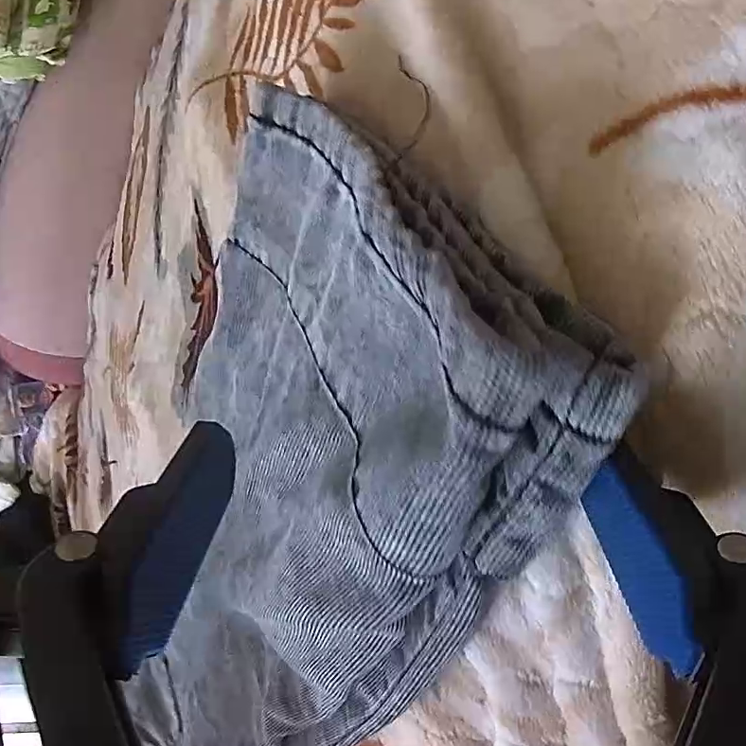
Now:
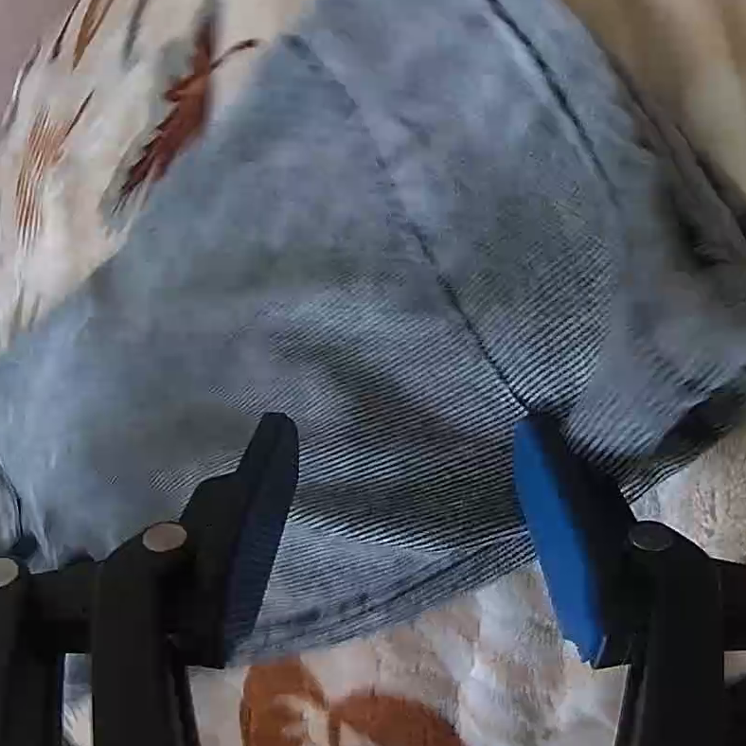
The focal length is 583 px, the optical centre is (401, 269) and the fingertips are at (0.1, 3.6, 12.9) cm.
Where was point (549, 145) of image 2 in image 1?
[371, 277]
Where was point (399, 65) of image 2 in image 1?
[300, 241]
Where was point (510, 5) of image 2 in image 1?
[343, 169]
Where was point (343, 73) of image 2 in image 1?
[267, 258]
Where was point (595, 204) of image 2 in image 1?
[412, 319]
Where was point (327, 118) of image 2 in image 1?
[273, 296]
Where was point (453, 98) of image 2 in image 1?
[327, 258]
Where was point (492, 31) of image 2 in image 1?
[340, 195]
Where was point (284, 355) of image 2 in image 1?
[278, 496]
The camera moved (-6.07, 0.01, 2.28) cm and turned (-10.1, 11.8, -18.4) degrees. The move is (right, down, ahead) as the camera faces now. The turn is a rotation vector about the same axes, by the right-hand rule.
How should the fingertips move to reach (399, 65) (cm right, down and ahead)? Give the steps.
In image 1: (300, 241)
Lens distortion: small
With the camera's turn undone = (300, 241) rotated by (10.1, -11.8, 18.4) degrees = (200, 79)
Shift in x = 200 - 399 = -199 px
Pixels from centre = 200 - 401 = -201 px
Depth = (focal length * move right - pixels from centre * move ahead) / shift = (583 * (-6.07) - (-201) * 2.28) / (-199) = (-3538.81 - (-458.28)) / (-199) = -3080.53 / (-199) = 15.5 cm
Right of the camera: about -0.1 cm
Down from the camera: about -5.7 cm
Offset = (right, down, depth) - fingertips = (-0.1, -5.7, 15.5) - (0.1, 3.6, 12.9) = (-0.2, -9.3, 2.6) cm
Would the fingertips close on that exact spot? no
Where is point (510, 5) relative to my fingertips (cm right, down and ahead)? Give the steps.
In image 1: (343, 169)
Lens distortion: significant, but it mostly cancels in the depth
With the camera's turn undone = (343, 169) rotated by (10.1, -11.8, 18.4) degrees = (269, 19)
Shift in x = 269 - 510 = -241 px
Pixels from centre = 269 - 401 = -132 px
Depth = (focal length * move right - pixels from centre * move ahead) / shift = (583 * (-6.07) - (-132) * 2.28) / (-241) = (-3538.81 - (-300.96)) / (-241) = -3237.85 / (-241) = 13.4 cm
Right of the camera: about 2.7 cm
Down from the camera: about -6.7 cm
Offset = (right, down, depth) - fingertips = (2.7, -6.7, 13.4) - (0.1, 3.6, 12.9) = (2.6, -10.3, 0.5) cm
Would the fingertips close on that exact spot? no
